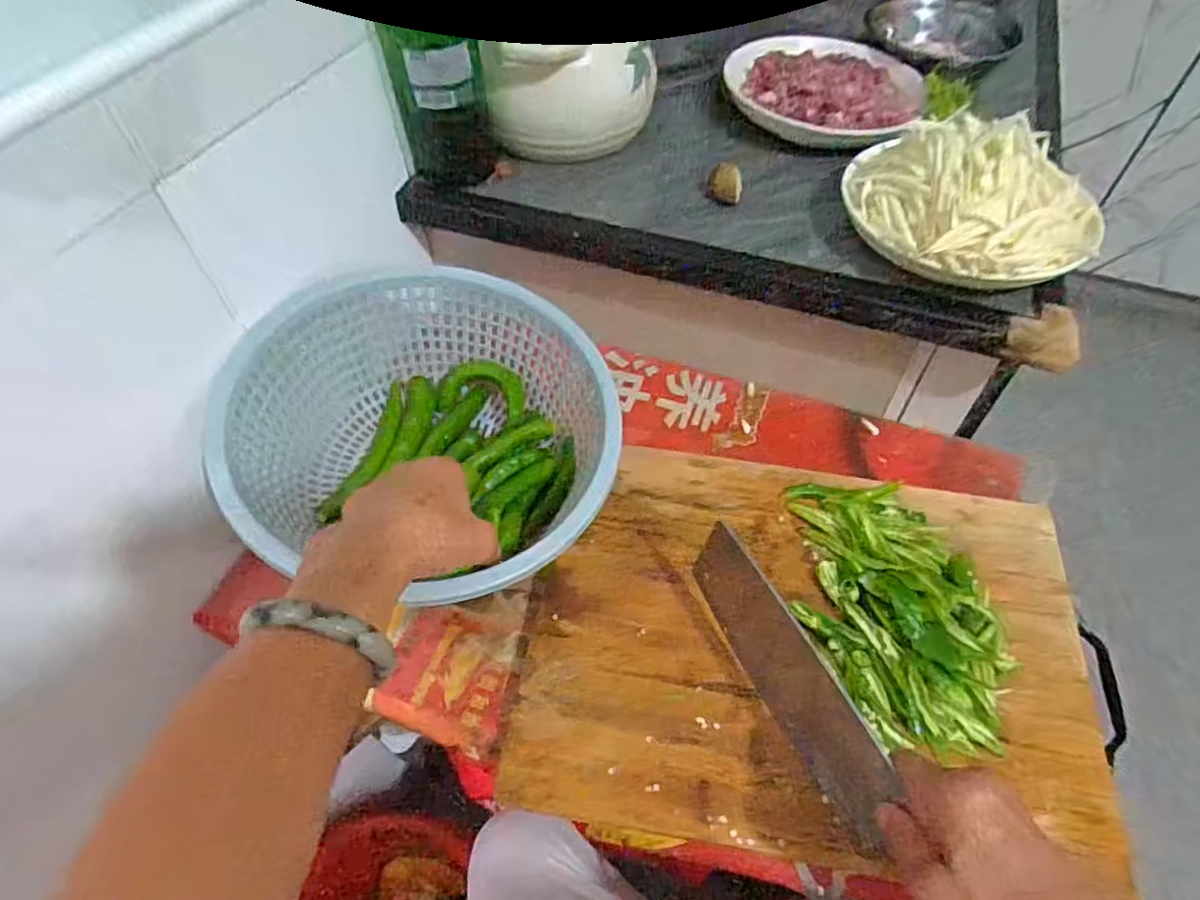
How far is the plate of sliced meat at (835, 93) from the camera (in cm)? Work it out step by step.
Opposite edges: (725, 92), (924, 92)
True size ~ 18.8 cm
Size in the image = 924 - 725 = 199 px
Focal length ~ 640 px
Distance = focal length * true size / size in the image = 640 * 18.8 / 199 = 60.5 cm
